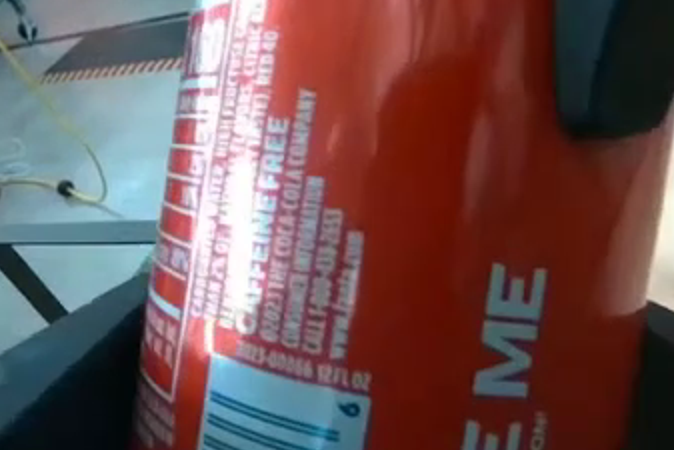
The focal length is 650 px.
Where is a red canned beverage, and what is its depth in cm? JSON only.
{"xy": [405, 253], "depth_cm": 6.3}
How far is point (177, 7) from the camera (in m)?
3.692
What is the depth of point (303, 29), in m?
0.065
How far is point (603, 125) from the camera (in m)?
0.063
